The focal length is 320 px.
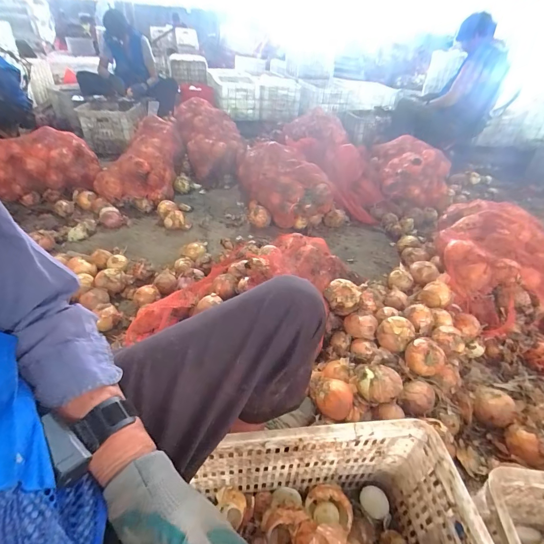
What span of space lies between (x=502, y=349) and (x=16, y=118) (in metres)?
2.44

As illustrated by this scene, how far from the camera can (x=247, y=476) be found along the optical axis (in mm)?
625

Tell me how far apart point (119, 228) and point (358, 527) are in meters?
1.39

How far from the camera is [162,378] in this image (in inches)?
17.03

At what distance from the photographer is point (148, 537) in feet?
0.97

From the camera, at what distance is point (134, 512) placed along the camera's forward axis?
0.964ft

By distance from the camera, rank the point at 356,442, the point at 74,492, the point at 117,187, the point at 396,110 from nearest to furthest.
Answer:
the point at 74,492 → the point at 356,442 → the point at 117,187 → the point at 396,110

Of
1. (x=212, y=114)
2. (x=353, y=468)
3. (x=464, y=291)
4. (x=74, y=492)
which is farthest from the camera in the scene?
(x=212, y=114)

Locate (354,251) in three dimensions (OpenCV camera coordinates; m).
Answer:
(0.377, -0.094, 1.464)

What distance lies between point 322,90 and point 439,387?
1982 millimetres

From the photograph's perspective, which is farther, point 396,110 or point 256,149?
point 396,110

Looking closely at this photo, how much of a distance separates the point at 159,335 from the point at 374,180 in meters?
1.49

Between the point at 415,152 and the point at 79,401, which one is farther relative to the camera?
the point at 415,152

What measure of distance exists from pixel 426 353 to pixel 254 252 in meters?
0.60

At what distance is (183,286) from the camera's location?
1.13 m

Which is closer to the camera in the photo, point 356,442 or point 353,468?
point 356,442

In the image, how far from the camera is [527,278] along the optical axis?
1.06m

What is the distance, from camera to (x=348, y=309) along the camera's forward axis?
3.166 feet

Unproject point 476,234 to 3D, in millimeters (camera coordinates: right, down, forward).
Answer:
(729, -133, 1140)

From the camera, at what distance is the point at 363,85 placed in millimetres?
2112

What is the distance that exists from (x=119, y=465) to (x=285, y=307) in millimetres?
266

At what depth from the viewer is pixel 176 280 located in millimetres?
1155

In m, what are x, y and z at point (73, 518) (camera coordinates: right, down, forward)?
(-0.185, 0.230, 0.298)
